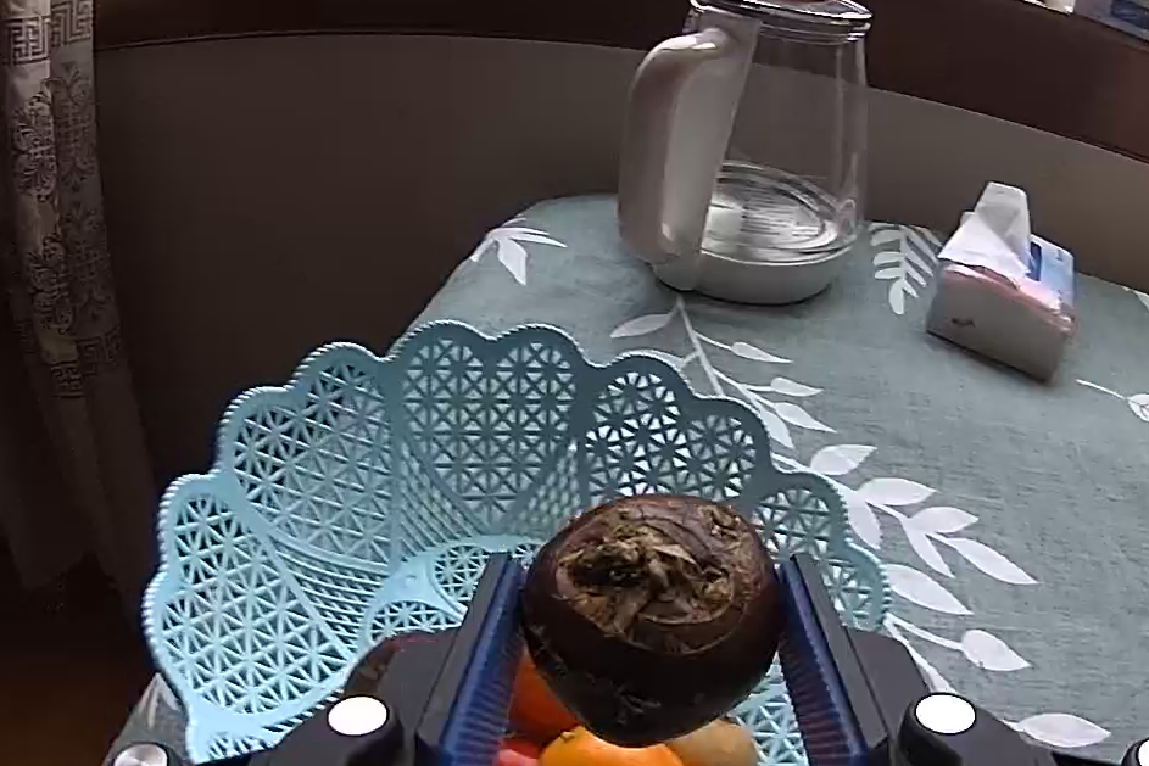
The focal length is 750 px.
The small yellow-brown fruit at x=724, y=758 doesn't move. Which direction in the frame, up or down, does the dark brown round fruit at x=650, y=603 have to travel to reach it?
down
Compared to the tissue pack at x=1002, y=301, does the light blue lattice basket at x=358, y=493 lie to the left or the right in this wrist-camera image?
left
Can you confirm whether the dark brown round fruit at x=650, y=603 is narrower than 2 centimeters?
No
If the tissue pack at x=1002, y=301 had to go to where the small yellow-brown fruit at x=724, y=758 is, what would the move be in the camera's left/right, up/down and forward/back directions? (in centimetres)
19.8 to the left, then 15.1 down, then 24.2 back
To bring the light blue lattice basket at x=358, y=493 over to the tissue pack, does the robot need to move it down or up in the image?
up
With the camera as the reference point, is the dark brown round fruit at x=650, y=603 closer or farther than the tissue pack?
closer
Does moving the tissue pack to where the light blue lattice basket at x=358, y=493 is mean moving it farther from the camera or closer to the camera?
closer
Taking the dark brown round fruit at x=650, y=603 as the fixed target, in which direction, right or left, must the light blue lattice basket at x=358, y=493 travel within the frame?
right
